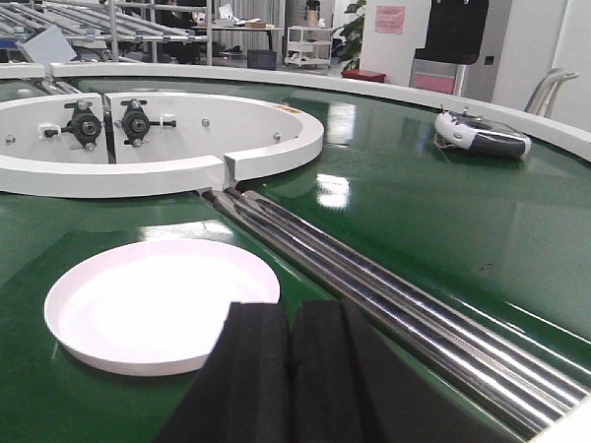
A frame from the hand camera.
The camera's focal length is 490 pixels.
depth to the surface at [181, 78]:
160 cm
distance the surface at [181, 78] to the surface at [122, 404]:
144 cm
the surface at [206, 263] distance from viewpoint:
47 cm
